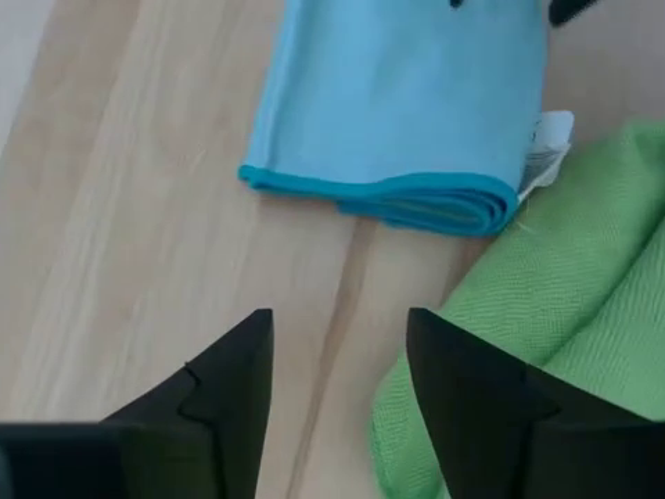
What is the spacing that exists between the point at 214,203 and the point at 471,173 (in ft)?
0.391

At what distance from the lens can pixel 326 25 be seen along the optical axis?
233 millimetres

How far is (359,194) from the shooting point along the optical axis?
19.6cm

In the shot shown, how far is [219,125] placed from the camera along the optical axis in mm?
224

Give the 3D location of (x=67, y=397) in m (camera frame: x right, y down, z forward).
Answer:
(-0.126, 0.070, 0.203)

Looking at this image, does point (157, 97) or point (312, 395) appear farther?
point (157, 97)

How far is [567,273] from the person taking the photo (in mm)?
187

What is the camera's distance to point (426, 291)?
0.211 meters

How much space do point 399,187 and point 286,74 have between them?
90 millimetres

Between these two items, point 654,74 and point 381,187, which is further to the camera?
point 654,74

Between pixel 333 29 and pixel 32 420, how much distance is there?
9.59 inches

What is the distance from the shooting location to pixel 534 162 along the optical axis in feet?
0.650

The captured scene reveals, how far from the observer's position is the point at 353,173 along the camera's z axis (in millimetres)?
219

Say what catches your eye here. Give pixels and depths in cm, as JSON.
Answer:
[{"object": "small white tag", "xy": [547, 146], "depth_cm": 19.6}]

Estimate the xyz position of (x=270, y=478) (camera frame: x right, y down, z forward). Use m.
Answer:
(-0.028, 0.103, 0.197)

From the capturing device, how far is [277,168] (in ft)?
0.710

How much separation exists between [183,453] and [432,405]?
0.059m
